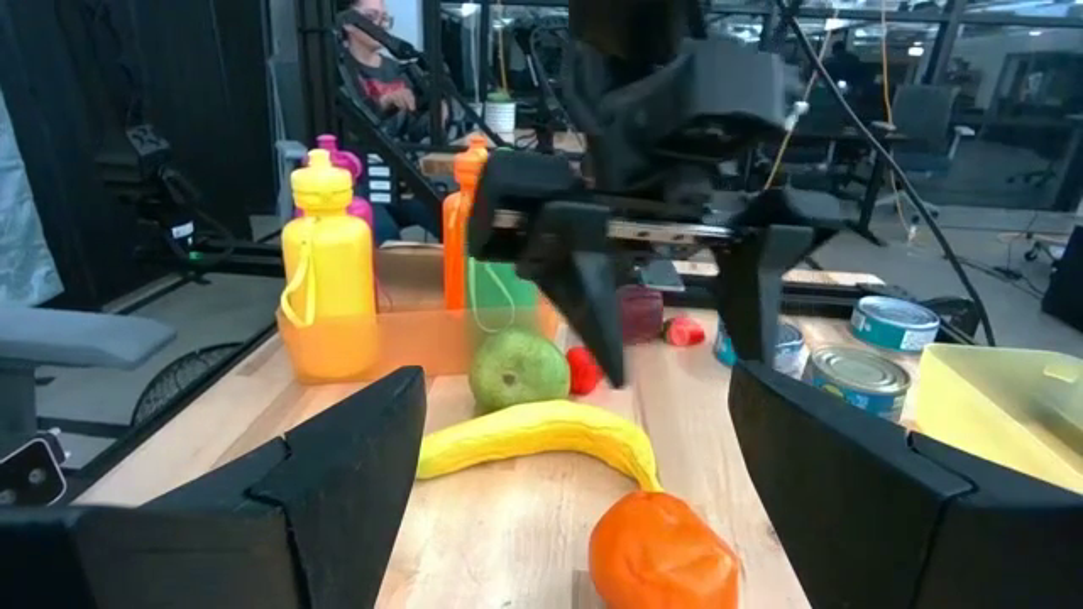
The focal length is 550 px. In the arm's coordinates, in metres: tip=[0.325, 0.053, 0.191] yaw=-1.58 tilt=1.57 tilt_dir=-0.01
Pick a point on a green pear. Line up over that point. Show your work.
Green pear: pixel (520, 373)
Where the gripper would land: below the picture
Gap right in the picture ≈ -0.025 m
Gap up in the picture ≈ 0.279 m
Picture right, in the arm's axes = (cos(yaw), sin(yaw)) = (cos(-1.58), sin(-1.58)) = (-0.009, -1.000)
Picture up, in the arm's axes = (-sin(yaw), cos(yaw)) = (1.000, -0.009)
Move = gap right * picture right + gap up * picture up = -0.025 * (-0.009, -1.000) + 0.279 * (1.000, -0.009) = (0.279, 0.022) m
New position = tip + move = (0.325, 0.053) + (0.279, 0.022) = (0.604, 0.075) m
Length of the move = sqrt(0.279^2 + 0.022^2) = 0.280 m
Lined up before moving (within 0.02 m)? 0.280 >= 0.02, so no
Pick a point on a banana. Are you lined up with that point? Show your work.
Banana: pixel (532, 428)
Where the gripper would land: below the picture
Gap right in the picture ≈ -0.015 m
Gap up in the picture ≈ 0.242 m
Picture right, in the arm's axes = (cos(yaw), sin(yaw)) = (cos(-1.58), sin(-1.58)) = (-0.009, -1.000)
Picture up, in the arm's axes = (-sin(yaw), cos(yaw)) = (1.000, -0.009)
Move = gap right * picture right + gap up * picture up = -0.015 * (-0.009, -1.000) + 0.242 * (1.000, -0.009) = (0.242, 0.013) m
New position = tip + move = (0.325, 0.053) + (0.242, 0.013) = (0.567, 0.066) m
Length of the move = sqrt(0.242^2 + 0.013^2) = 0.242 m
Lined up (within 0.02 m)? 0.242 >= 0.02, so no
